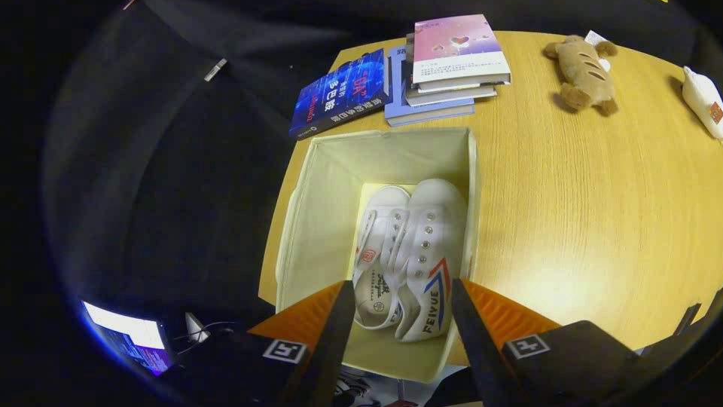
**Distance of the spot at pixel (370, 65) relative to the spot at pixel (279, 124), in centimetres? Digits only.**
60.8

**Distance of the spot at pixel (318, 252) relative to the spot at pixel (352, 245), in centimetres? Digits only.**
9.2

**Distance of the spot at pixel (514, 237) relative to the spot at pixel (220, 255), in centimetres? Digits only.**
87.6

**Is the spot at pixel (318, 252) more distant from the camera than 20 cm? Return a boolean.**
true

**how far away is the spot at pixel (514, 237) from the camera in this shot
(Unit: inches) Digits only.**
12.0

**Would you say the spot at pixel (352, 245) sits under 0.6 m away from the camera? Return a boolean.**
true

